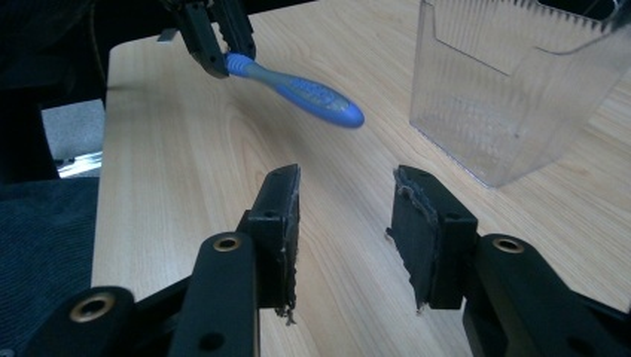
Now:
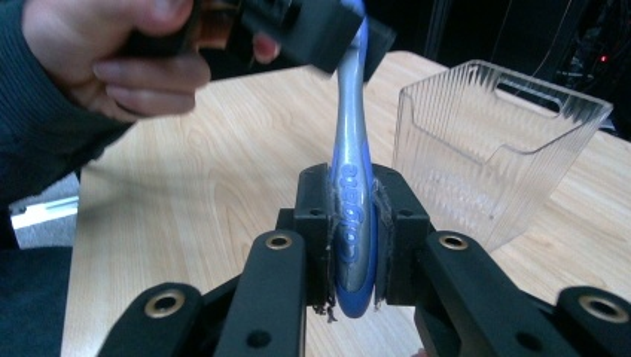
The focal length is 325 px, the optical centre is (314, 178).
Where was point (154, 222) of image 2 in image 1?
[172, 152]
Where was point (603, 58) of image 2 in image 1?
out of view
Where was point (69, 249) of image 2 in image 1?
[97, 176]
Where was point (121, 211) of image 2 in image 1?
[142, 143]
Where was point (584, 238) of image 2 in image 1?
[628, 166]
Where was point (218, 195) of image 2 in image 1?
[233, 127]
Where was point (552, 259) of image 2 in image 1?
[586, 186]
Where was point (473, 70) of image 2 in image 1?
out of view
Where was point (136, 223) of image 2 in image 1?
[156, 154]
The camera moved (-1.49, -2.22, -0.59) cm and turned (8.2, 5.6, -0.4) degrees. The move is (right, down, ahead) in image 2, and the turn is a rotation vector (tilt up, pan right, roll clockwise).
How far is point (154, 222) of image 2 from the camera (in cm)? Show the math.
Same point in image 1: (172, 152)
Lens distortion: small
With the camera's turn undone = (172, 152) rotated by (-8.2, -5.6, 0.4) degrees = (133, 197)
Parallax in y = 197 − 222 = -25 px
Pixels from centre = 197 − 178 = 19 px
Depth = (focal length × move down − pixels from centre × move ahead) ÷ parallax = (325 × (-2.22) − 19 × (-0.59)) ÷ (-25) = (-721.5 − (-11.21)) ÷ (-25) = -710.29 ÷ (-25) = 28.4 cm
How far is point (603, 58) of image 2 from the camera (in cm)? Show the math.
Same point in image 1: out of view, so can't triangulate
Depth ≈ 144.0 cm
